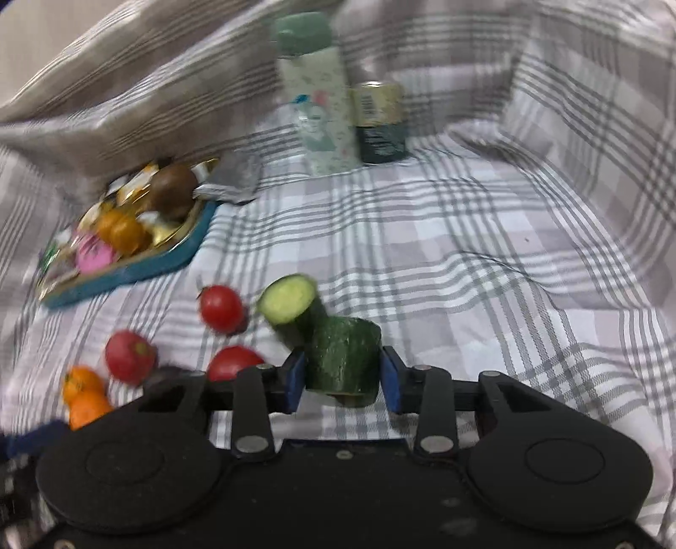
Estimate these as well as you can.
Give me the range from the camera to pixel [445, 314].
19 centimetres.
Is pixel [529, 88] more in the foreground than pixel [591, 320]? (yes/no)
no
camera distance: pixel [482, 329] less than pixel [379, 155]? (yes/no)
yes
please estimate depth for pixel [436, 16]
Around 24 centimetres.
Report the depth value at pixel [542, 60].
Around 22 centimetres.
